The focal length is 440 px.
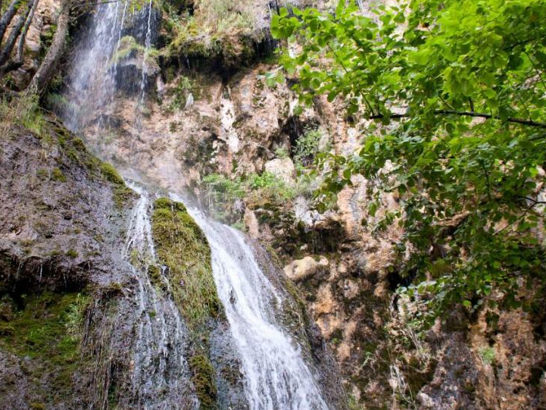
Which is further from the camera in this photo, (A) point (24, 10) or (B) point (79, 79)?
(B) point (79, 79)

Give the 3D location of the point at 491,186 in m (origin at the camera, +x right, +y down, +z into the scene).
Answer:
(1.57, -0.14, 3.41)

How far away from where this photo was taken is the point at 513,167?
11.3 ft

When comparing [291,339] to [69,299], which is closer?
[69,299]

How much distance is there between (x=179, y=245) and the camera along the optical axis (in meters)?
5.49

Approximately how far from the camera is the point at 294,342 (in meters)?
6.24

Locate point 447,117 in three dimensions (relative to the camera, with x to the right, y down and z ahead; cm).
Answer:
(119, -61, 319)

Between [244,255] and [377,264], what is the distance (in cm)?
288

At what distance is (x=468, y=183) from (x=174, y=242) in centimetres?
339

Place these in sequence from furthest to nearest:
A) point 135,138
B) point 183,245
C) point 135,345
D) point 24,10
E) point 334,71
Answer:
point 135,138
point 24,10
point 183,245
point 135,345
point 334,71

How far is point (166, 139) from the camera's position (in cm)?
1160

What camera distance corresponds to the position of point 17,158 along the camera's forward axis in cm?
487

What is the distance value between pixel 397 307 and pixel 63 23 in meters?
7.72

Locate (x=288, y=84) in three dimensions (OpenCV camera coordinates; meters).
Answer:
(0.34, -3.22, 11.80)

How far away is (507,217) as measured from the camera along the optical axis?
12.0 feet

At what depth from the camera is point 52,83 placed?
10.6m

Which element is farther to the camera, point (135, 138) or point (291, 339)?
point (135, 138)

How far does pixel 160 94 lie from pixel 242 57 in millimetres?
2555

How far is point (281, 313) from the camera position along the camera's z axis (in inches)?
264

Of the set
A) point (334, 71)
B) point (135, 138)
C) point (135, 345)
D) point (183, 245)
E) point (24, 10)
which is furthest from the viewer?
point (135, 138)

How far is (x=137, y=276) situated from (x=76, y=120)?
794 cm

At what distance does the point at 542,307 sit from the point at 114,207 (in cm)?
673

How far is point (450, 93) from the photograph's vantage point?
8.75 ft
